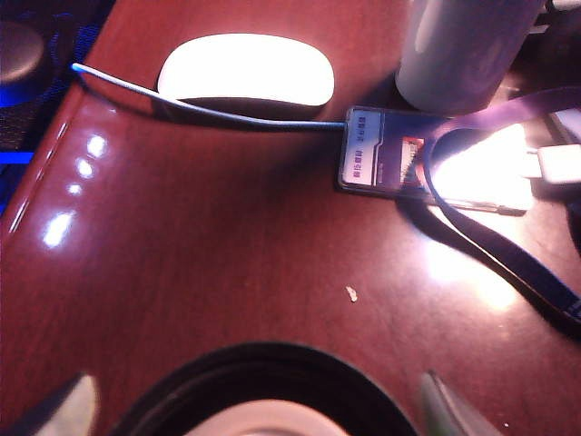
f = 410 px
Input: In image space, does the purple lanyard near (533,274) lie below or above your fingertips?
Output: The purple lanyard near (533,274) appears above the fingertips in the photo.
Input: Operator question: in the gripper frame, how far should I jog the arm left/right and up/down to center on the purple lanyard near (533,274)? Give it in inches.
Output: It's 5 inches to the right and 2 inches down.
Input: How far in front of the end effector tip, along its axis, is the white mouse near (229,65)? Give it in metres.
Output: Approx. 0.22 metres.
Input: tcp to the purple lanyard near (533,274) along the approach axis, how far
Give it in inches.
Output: Around 4 inches forward.
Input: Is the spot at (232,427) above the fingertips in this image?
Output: No.
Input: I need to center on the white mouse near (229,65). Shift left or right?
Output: For the white mouse near (229,65), it's left.
